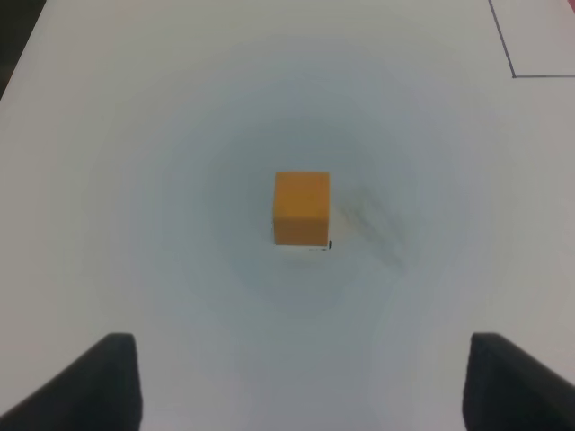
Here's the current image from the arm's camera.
* **the orange block grip opening:** 3.9 cm
* **the orange block depth:** 38.2 cm
